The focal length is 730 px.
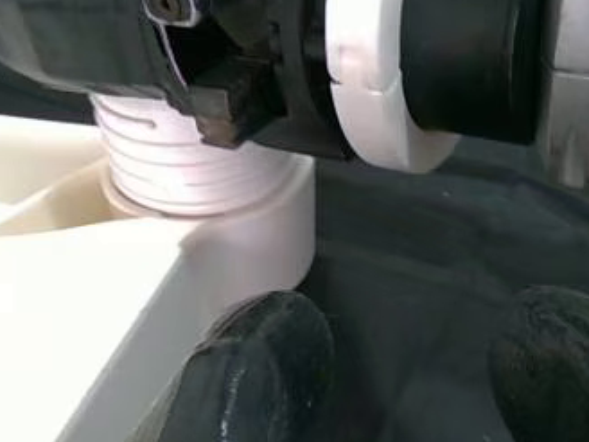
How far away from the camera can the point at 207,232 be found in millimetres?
201

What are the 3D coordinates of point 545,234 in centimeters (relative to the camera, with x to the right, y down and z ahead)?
(10.4, 0.6, 29.6)

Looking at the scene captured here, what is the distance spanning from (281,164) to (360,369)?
83 mm

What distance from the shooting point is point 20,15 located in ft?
0.482

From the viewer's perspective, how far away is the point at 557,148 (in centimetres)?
11.2

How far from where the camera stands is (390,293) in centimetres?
27.8

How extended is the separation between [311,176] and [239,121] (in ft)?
0.323

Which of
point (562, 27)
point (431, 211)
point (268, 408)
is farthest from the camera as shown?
point (431, 211)

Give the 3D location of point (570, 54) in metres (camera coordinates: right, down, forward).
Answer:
(0.039, -0.024, 0.104)

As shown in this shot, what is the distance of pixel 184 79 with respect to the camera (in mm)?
130

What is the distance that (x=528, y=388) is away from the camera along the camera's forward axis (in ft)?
0.276

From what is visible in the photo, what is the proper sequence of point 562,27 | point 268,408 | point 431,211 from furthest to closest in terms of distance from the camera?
point 431,211, point 562,27, point 268,408

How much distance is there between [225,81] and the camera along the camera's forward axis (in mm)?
128

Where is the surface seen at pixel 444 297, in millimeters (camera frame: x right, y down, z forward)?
(57, 29, 273)

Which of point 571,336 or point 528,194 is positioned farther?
point 528,194

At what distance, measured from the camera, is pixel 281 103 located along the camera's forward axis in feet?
0.443

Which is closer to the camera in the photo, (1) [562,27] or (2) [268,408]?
(2) [268,408]

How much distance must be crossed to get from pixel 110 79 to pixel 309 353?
76 mm

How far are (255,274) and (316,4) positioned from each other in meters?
0.117

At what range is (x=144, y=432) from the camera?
69 mm

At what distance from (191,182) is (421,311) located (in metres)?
0.115

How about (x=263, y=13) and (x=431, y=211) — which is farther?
(x=431, y=211)
